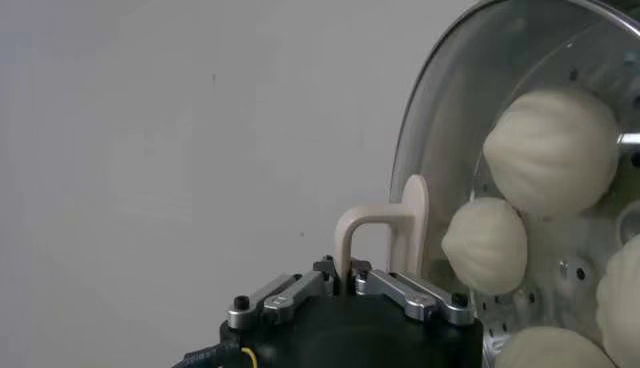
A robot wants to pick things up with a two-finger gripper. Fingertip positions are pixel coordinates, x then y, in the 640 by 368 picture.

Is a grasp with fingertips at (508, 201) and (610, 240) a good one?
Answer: No

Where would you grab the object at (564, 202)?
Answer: [[533, 95], [558, 228]]

